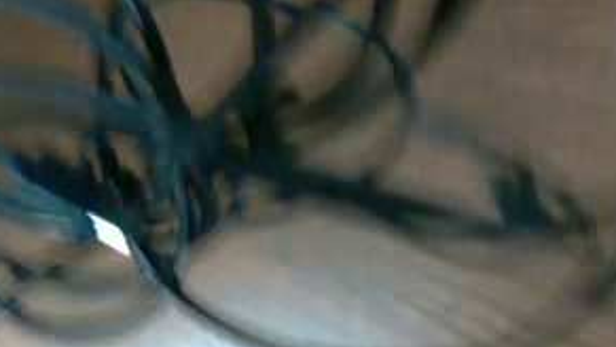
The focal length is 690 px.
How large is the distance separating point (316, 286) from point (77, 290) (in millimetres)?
305

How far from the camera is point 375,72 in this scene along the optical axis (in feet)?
1.431

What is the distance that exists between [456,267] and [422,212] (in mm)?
38

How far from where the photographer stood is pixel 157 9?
23.68 inches

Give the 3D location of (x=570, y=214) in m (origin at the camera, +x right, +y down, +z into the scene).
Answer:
(0.128, 0.021, 0.347)

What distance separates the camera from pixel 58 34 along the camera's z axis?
72.0 centimetres

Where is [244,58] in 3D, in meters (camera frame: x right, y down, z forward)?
(-0.048, -0.085, 0.521)

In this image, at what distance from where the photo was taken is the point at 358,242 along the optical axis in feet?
1.405

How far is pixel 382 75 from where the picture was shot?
433 millimetres

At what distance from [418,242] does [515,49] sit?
0.116 m

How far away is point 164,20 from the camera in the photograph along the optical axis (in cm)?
59.2

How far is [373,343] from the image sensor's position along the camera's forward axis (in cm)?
41.1

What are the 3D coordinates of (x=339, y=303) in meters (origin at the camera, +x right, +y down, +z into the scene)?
(0.019, 0.083, 0.432)

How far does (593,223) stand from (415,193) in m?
0.101

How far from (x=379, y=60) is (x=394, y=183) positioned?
0.078 metres

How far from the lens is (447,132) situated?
398 millimetres

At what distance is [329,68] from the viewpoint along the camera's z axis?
1.517ft
